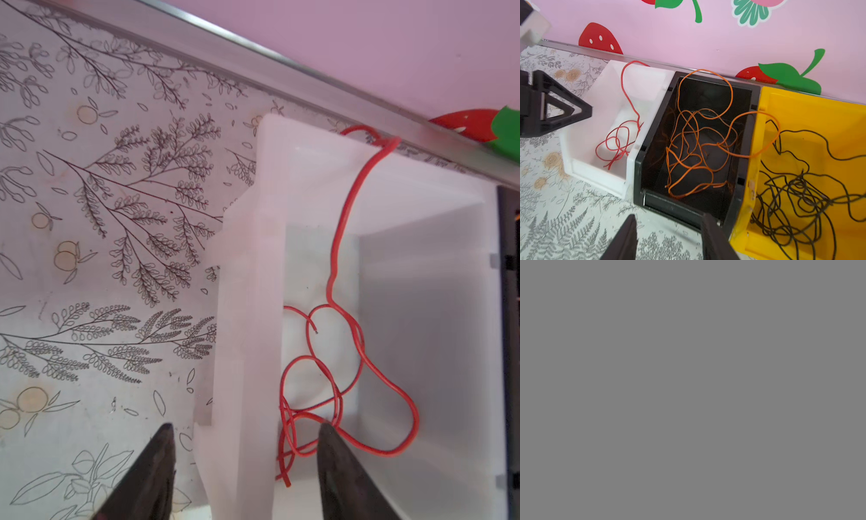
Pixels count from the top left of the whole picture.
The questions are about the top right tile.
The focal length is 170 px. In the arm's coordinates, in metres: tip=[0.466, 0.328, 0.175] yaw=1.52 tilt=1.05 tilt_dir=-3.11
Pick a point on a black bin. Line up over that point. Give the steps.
Black bin: at (665, 205)
Spot straight below the gripper: (684, 236)
Offset right in the image ≈ -0.018 m
Offset up in the image ≈ 0.030 m
Image right, in the arm's axes = (cos(yaw), sin(yaw)) = (cos(1.52), sin(1.52)) = (0.051, 0.999)
Image up, in the arm's axes = (-sin(yaw), cos(yaw)) = (-0.999, 0.051)
Move = offset right * image right + offset up * image up = -0.018 * (0.051, 0.999) + 0.030 * (-0.999, 0.051) = (-0.031, -0.016) m
Target = tip + move = (0.466, 0.328) + (-0.031, -0.016) = (0.435, 0.312) m
Length of the move = sqrt((-0.031)^2 + (-0.016)^2) = 0.035 m
Already lined up (within 0.02 m)? 0.035 >= 0.02, so no
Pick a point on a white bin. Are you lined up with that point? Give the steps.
White bin: at (597, 173)
Spot straight below the gripper: (684, 236)
Offset right in the image ≈ -0.114 m
Offset up in the image ≈ 0.071 m
Image right, in the arm's axes = (cos(yaw), sin(yaw)) = (cos(1.52), sin(1.52)) = (0.051, 0.999)
Image up, in the arm's axes = (-sin(yaw), cos(yaw)) = (-0.999, 0.051)
Move = offset right * image right + offset up * image up = -0.114 * (0.051, 0.999) + 0.071 * (-0.999, 0.051) = (-0.077, -0.110) m
Target = tip + move = (0.466, 0.328) + (-0.077, -0.110) = (0.389, 0.218) m
Length of the move = sqrt((-0.077)^2 + (-0.110)^2) = 0.134 m
Lined up (within 0.02 m)? 0.134 >= 0.02, so no
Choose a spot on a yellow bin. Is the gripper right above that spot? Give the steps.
Yellow bin: at (862, 126)
Spot straight below the gripper: (684, 236)
Offset right in the image ≈ 0.212 m
Offset up in the image ≈ 0.094 m
Image right, in the arm's axes = (cos(yaw), sin(yaw)) = (cos(1.52), sin(1.52)) = (0.051, 0.999)
Image up, in the arm's axes = (-sin(yaw), cos(yaw)) = (-0.999, 0.051)
Move = offset right * image right + offset up * image up = 0.212 * (0.051, 0.999) + 0.094 * (-0.999, 0.051) = (-0.083, 0.217) m
Target = tip + move = (0.466, 0.328) + (-0.083, 0.217) = (0.383, 0.545) m
Length of the move = sqrt((-0.083)^2 + 0.217^2) = 0.232 m
Lined up (within 0.02 m)? 0.232 >= 0.02, so no
